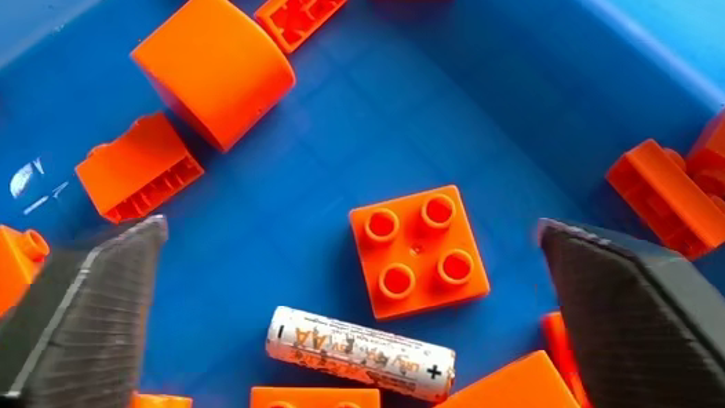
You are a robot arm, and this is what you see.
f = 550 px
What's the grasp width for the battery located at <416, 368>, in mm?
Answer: 13 millimetres.
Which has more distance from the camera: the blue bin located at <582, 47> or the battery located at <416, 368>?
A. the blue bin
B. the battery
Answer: A. the blue bin
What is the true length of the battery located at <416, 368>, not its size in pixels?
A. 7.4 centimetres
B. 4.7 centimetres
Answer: B. 4.7 centimetres
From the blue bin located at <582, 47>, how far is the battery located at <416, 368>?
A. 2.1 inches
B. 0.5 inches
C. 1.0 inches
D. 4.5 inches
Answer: D. 4.5 inches
